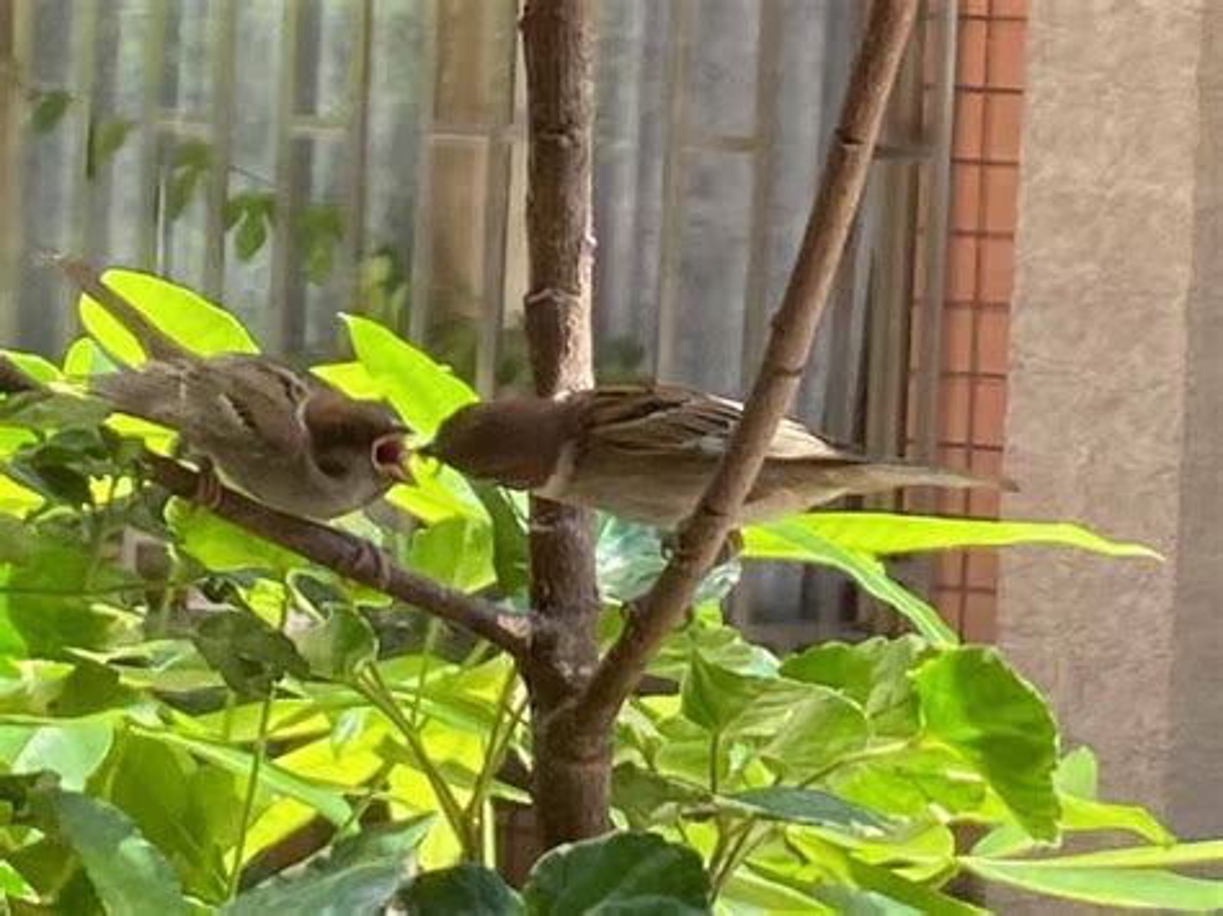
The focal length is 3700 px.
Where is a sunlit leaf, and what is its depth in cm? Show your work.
Location: (945, 532)
Edge pixels: (749, 537), (1157, 553)
Size in the image = sqrt((1157 - 749)^2 + (553 - 537)^2) = 408 px
Actual size: about 10.0 cm
Depth = focal length * actual size / size in the image = 3700 * 10.0 / 408 = 90.7 cm
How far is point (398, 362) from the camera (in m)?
0.89
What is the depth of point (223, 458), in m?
0.81
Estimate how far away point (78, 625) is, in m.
0.80
